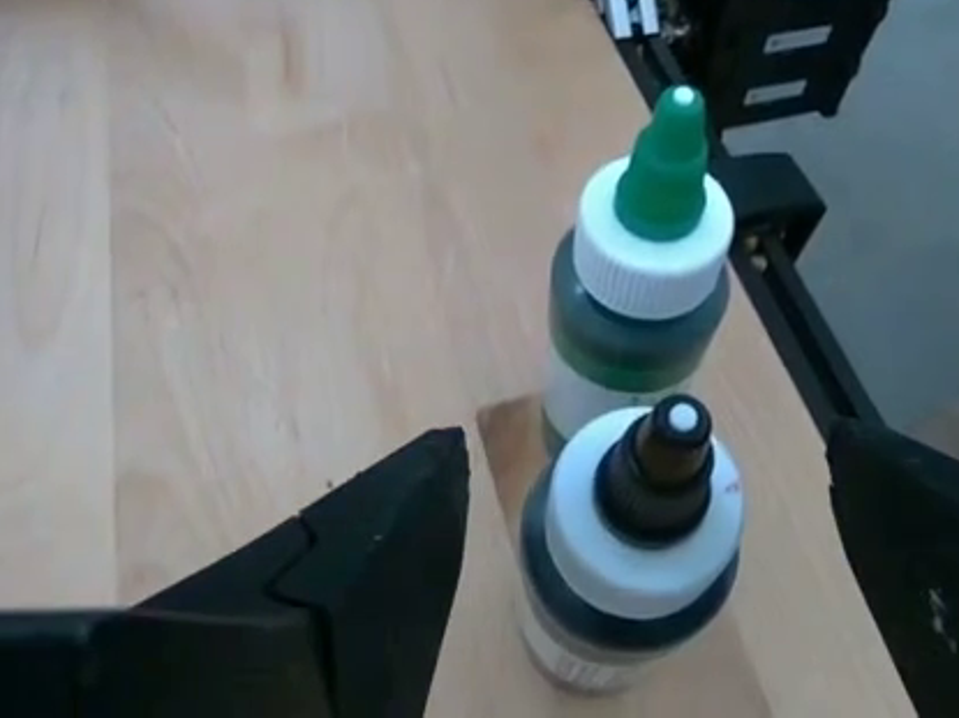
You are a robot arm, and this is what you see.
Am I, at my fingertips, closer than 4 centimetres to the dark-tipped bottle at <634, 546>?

yep

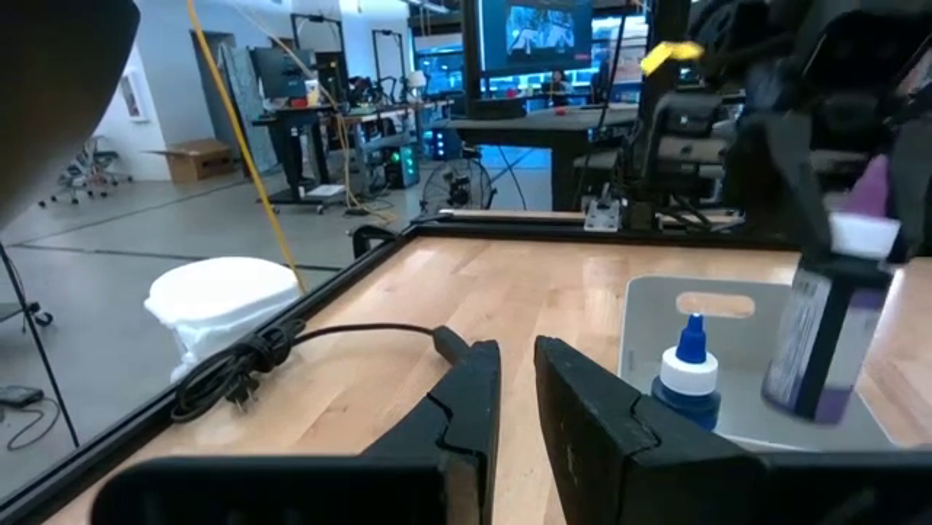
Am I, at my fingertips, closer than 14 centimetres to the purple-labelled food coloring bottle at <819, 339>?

nope

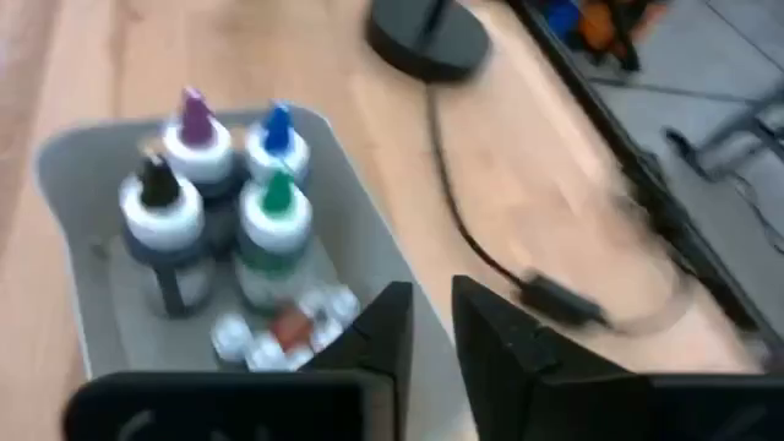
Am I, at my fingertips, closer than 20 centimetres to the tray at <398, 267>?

yep

